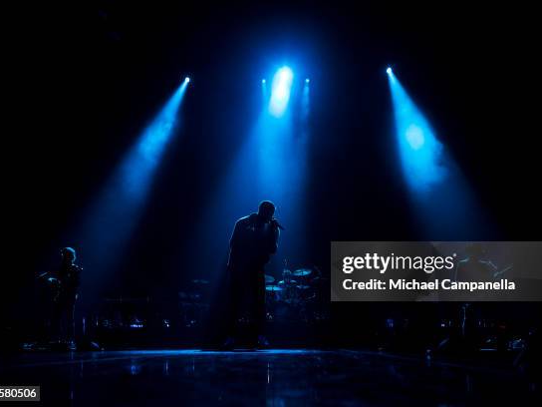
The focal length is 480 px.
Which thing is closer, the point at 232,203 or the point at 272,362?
the point at 272,362

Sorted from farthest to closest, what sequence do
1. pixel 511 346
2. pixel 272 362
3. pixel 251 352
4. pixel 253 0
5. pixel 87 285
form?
1. pixel 87 285
2. pixel 253 0
3. pixel 511 346
4. pixel 251 352
5. pixel 272 362

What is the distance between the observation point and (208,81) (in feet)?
40.3

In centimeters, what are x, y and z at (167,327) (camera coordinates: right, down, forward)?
(-189, 227, 882)

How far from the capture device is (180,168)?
12.6 m

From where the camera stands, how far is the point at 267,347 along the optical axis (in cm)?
743

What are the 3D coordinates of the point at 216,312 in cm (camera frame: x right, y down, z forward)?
(-78, 157, 693)

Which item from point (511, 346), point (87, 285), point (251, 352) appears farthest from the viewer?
point (87, 285)

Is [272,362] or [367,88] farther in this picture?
[367,88]

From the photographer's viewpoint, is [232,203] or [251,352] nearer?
[251,352]

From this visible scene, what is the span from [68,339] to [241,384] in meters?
5.98

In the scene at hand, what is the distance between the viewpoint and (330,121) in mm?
12625

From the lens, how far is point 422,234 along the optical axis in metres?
12.2

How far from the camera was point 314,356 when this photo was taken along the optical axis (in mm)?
5405

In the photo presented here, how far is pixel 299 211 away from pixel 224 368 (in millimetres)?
9361

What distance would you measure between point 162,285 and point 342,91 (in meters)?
6.59

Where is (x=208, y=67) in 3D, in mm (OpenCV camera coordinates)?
(-1535, -3353, 11876)

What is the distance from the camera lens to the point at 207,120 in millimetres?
12713

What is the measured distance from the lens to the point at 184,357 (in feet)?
16.7

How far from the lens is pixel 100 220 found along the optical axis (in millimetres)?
12241

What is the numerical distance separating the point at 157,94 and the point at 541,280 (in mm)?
9860

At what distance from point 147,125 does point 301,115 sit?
406cm

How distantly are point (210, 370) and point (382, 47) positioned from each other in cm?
950
